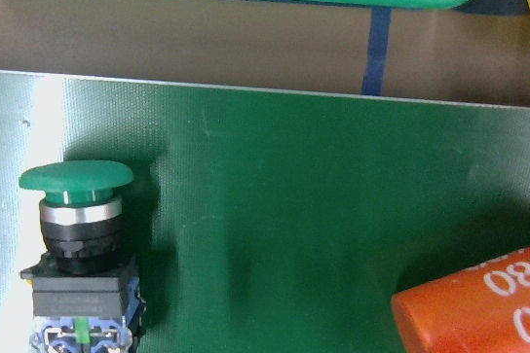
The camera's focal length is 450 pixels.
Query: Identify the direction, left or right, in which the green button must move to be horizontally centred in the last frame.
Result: Right.
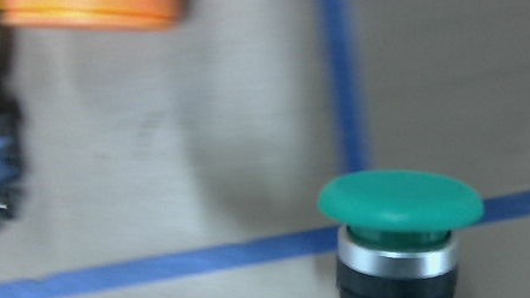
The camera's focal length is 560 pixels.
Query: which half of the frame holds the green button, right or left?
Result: Right.
